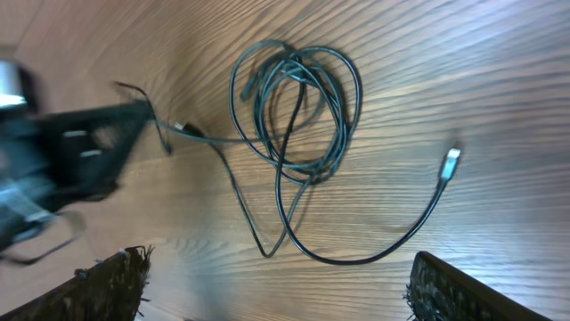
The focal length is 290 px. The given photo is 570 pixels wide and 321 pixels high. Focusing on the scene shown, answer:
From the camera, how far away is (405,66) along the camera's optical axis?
0.819 feet

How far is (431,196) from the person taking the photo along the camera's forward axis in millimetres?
268

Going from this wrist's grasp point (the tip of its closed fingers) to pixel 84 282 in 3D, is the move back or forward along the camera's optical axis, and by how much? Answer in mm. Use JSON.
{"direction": "back", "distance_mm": 26}

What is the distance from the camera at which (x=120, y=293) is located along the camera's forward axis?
8.1 cm

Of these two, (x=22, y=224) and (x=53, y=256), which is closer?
(x=22, y=224)

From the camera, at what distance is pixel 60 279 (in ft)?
2.588

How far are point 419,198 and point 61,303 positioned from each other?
278mm

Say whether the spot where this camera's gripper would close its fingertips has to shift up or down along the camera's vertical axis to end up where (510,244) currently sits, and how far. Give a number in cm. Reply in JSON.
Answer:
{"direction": "down", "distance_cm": 3.7}

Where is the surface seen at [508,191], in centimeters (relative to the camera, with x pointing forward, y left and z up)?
(23.2, -18.4, -2.6)

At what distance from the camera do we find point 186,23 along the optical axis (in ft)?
1.265

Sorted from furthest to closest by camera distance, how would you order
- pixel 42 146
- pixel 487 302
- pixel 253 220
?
pixel 253 220
pixel 42 146
pixel 487 302

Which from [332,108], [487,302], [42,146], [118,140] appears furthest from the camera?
[332,108]

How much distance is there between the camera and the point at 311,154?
1.084ft

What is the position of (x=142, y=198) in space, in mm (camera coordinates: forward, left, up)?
(596, 290, -81)

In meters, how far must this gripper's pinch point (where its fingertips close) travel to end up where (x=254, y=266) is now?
0.378

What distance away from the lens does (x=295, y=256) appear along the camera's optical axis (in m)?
0.390

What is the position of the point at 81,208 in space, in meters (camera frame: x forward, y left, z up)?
(0.829, 0.582, -0.142)

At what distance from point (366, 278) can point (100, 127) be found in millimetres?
316

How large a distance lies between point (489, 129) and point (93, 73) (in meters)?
0.655

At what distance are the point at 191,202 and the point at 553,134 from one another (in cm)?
46.3

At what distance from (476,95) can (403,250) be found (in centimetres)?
16.3

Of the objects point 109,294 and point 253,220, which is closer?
point 109,294

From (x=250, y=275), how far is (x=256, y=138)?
23.0 centimetres

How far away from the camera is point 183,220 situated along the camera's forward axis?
1.730 feet

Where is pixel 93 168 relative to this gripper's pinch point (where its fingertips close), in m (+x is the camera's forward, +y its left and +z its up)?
(0.141, 0.155, 0.027)

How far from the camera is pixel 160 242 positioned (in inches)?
23.76
